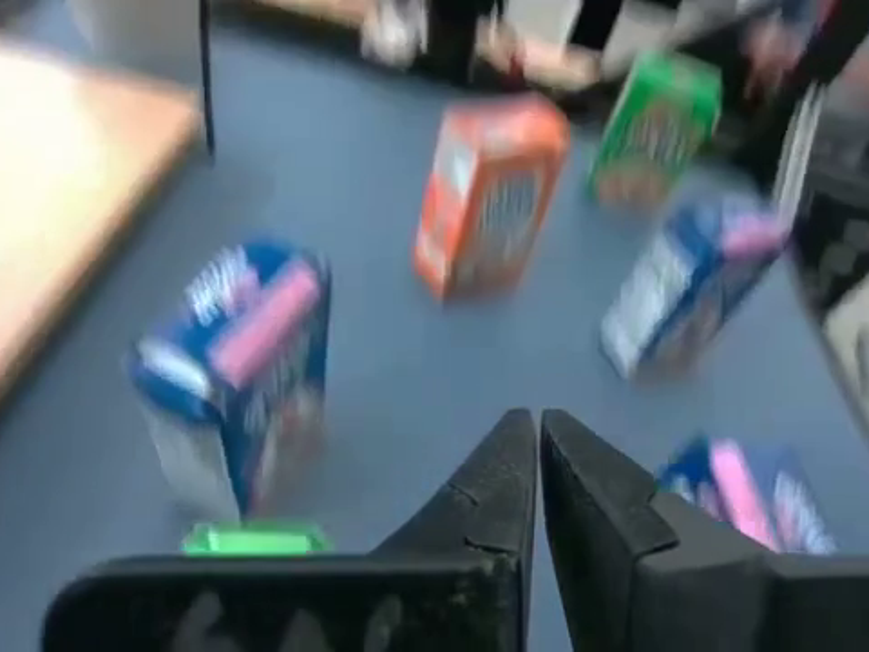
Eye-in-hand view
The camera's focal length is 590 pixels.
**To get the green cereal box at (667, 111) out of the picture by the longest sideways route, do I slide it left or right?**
left

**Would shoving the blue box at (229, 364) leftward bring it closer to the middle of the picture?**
no

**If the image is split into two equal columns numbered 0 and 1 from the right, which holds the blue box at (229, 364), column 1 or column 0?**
column 1

